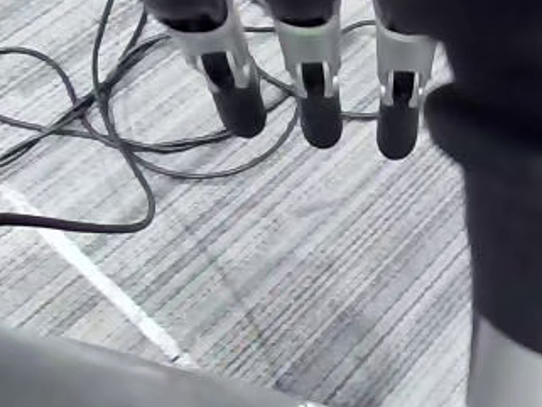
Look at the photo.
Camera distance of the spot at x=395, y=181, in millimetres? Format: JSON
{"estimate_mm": 566}
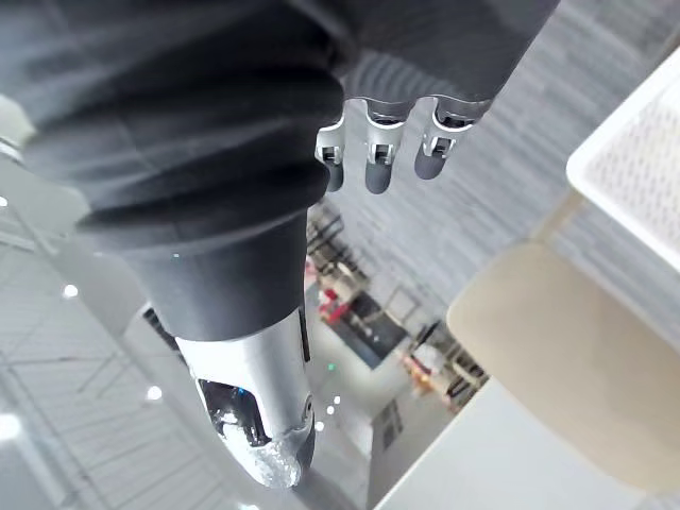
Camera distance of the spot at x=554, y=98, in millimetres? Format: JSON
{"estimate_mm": 895}
